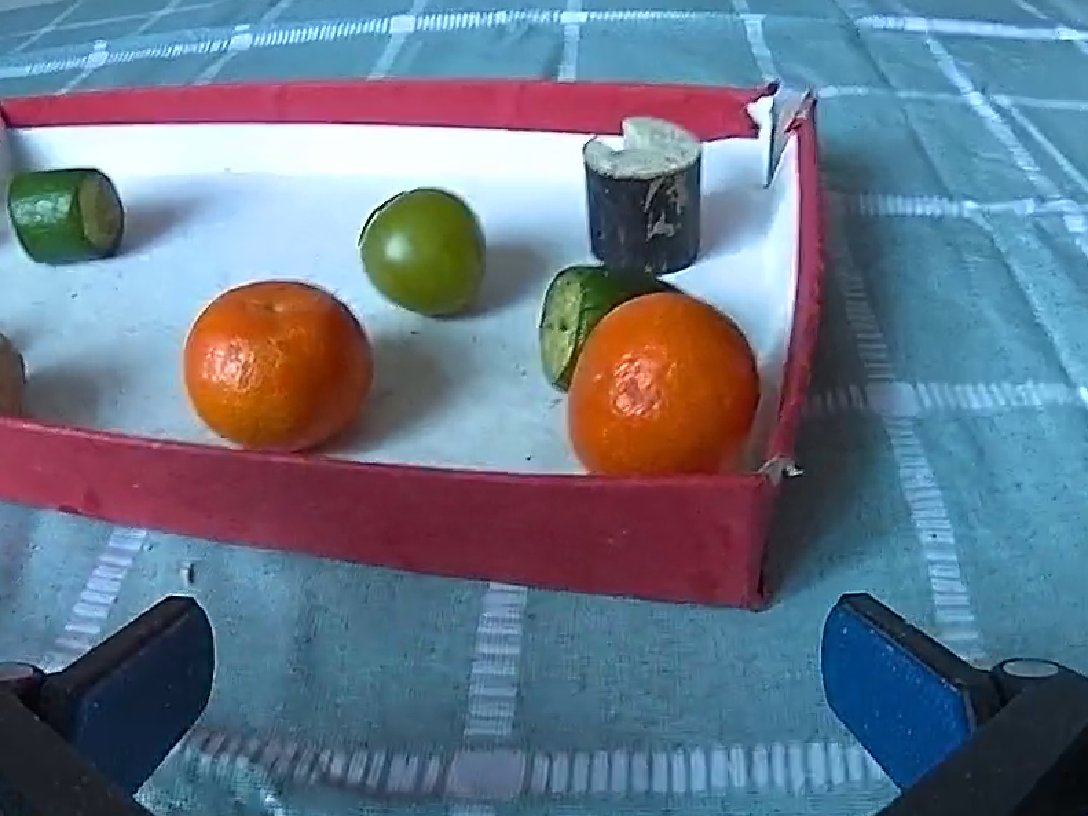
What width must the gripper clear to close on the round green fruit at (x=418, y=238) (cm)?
3.4 cm
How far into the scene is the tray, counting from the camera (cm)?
18.5 cm
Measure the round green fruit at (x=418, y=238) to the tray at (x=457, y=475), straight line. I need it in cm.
10.4 cm
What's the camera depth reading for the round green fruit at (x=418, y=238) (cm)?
27.3 cm
